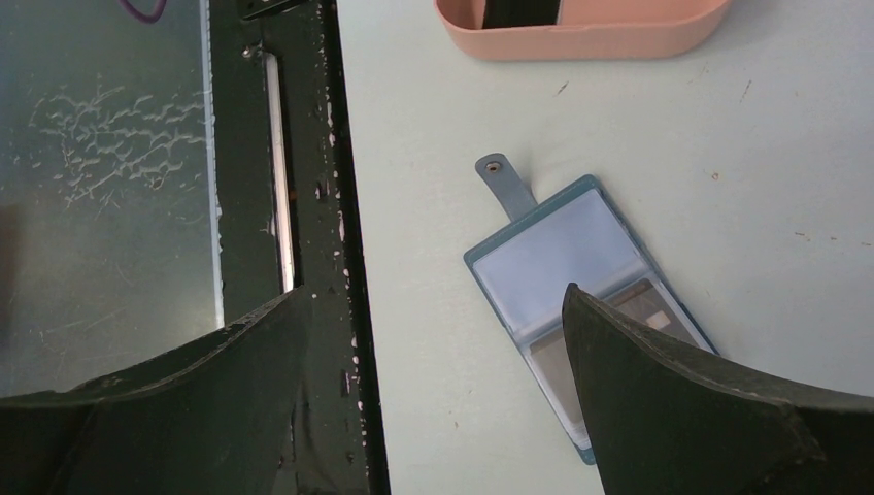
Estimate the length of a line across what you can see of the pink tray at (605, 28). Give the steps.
True size ≈ 16.9 cm
Opposite edges: (447, 29), (714, 29)
Size in pixels = 714 - 447 = 267 px
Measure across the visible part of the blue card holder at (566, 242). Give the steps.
True size ≈ 10.2 cm
Opposite edges: (507, 331), (639, 241)
Size in pixels = √((639 - 507)² + (331 - 241)²) = 160 px
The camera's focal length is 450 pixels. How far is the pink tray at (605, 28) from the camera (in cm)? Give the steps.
Depth = focal length · true size / size in pixels = 450 · 16.9 / 267 = 28.5 cm
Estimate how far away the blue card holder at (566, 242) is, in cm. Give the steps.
Depth = focal length · true size / size in pixels = 450 · 10.2 / 160 = 28.7 cm
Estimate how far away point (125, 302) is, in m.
0.408
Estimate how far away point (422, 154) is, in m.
0.341
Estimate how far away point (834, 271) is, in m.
0.253
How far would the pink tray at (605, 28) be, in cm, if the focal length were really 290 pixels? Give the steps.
Depth = focal length · true size / size in pixels = 290 · 16.9 / 267 = 18.4 cm
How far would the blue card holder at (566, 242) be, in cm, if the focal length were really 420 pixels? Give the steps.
Depth = focal length · true size / size in pixels = 420 · 10.2 / 160 = 26.8 cm
